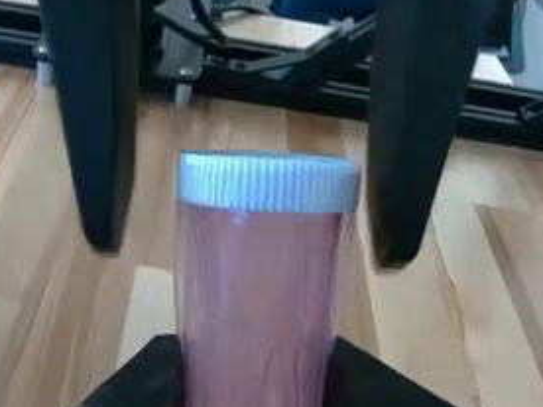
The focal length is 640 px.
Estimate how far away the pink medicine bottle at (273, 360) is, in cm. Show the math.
Actual span ≈ 2.1 cm
Edges: (183, 359), (327, 362)
Span in the image = sqrt((327 - 183)^2 + (362 - 359)^2) = 144 px
Distance = focal length * actual span / span in the image = 640 * 2.1 / 144 = 9.3 cm
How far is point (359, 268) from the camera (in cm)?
38.4
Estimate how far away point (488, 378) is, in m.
0.33
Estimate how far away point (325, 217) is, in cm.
8.7
